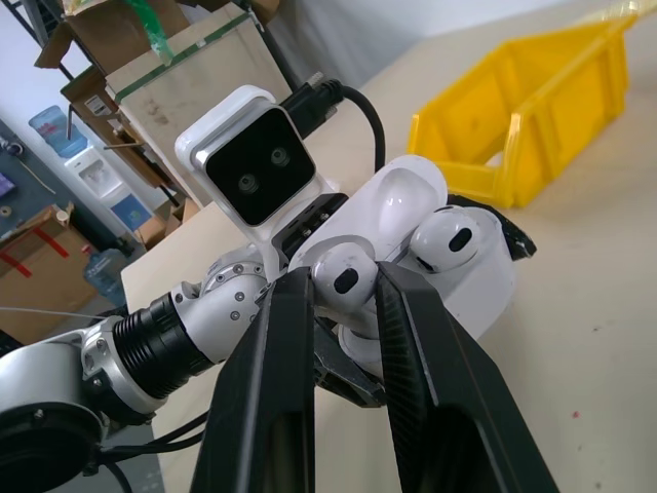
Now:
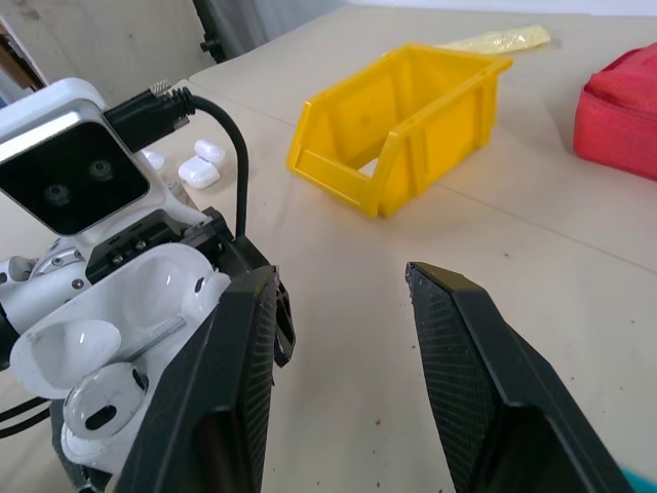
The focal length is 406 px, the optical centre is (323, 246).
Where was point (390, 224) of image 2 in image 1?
[528, 214]
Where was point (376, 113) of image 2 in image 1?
[485, 114]
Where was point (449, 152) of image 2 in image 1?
[580, 127]
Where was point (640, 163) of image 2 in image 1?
out of view
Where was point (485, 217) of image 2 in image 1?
[645, 183]
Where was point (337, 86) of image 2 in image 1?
[441, 95]
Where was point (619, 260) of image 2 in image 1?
out of view
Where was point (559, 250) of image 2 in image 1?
out of view
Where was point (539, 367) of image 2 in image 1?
on the gripper
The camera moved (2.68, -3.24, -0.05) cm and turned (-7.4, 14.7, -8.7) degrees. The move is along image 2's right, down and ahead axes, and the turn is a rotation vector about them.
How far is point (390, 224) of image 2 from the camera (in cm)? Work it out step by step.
Same point in image 1: (528, 214)
Lens distortion: small
Corrected for the turn = (528, 214) rotated by (7.4, -14.7, 8.7) degrees = (418, 187)
Disparity in y = 187 - 224 = -37 px
Pixels from centre = 187 - 246 = -59 px
Depth = (focal length × move down - pixels from centre × move ahead) / disparity = (406 × (-3.24) - (-59) × (-0.05)) / (-37) = (-1315.44 - 2.95) / (-37) = -1318.39 / (-37) = 35.6 cm
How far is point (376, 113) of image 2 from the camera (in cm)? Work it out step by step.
Same point in image 1: (485, 114)
Lens distortion: small
Corrected for the turn = (485, 114) rotated by (7.4, -14.7, 8.7) degrees = (399, 83)
Disparity in y = 83 - 113 = -30 px
Pixels from centre = 83 - 246 = -163 px
Depth = (focal length × move down - pixels from centre × move ahead) / disparity = (406 × (-3.24) - (-163) × (-0.05)) / (-30) = (-1315.44 - 8.15) / (-30) = -1323.59 / (-30) = 44.1 cm
